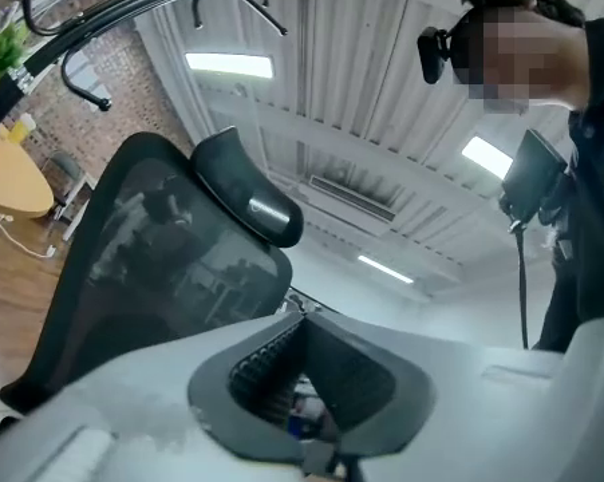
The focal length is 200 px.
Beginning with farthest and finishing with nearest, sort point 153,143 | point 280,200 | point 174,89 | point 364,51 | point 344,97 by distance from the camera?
point 174,89 > point 344,97 > point 364,51 > point 280,200 > point 153,143

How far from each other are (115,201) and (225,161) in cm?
21.9

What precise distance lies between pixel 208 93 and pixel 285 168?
1.78 m

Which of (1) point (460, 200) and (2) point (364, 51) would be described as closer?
(2) point (364, 51)

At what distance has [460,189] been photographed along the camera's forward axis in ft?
6.26

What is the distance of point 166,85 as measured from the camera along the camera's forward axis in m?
1.99

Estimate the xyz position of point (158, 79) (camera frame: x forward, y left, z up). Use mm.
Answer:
(1906, 2045, 2196)

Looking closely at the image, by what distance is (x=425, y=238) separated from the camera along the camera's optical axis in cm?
313.5

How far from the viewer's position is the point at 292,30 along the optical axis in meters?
1.29

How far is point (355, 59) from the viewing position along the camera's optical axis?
1356mm

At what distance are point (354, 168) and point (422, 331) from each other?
351.8cm

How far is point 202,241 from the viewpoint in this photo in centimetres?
37.2

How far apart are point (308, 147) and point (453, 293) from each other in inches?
141.98

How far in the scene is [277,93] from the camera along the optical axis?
81.65 inches

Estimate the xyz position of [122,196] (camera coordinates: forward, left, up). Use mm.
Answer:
(236, 268, 58)

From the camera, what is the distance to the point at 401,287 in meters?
4.02

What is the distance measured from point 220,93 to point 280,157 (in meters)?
1.40

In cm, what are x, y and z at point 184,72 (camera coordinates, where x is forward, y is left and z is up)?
(186.6, 158.4, 217.1)

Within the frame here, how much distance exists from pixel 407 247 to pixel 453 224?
956 mm

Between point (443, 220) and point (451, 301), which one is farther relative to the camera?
point (451, 301)

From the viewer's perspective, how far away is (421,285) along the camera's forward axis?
3.96 meters

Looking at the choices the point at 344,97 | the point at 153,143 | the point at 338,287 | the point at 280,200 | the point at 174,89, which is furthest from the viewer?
the point at 338,287

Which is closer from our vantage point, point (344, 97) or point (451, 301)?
point (344, 97)
